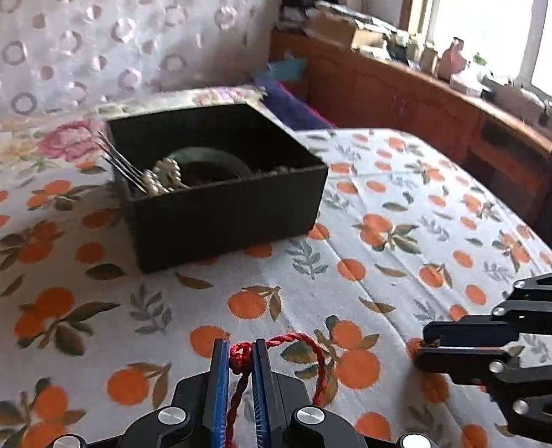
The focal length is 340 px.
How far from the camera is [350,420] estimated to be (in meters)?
0.14

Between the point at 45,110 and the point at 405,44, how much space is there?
6.776 ft

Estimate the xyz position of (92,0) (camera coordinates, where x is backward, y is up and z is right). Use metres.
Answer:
(-1.369, 1.279, -0.944)

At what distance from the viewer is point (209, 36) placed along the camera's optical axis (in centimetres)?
185.6

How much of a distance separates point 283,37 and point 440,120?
121.9 centimetres

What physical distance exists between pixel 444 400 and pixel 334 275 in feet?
0.35

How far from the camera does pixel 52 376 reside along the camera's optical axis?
132mm

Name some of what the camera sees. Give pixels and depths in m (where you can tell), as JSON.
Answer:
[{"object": "wooden sideboard", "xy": [407, 99], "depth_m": 1.386}, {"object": "patterned curtain", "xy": [47, 0]}, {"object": "black open box", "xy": [219, 177]}]

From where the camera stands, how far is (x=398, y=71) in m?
1.38

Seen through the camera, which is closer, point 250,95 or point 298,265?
point 298,265

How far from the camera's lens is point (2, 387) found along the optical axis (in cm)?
11.7

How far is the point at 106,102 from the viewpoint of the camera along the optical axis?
70.25 inches

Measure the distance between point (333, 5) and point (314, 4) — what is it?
224 millimetres

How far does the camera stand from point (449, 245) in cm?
27.0

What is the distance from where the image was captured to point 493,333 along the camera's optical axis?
0.16m

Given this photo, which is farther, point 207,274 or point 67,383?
point 207,274

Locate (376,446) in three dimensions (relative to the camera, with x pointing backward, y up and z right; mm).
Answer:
(-66, -52, 25)

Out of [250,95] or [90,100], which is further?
[90,100]
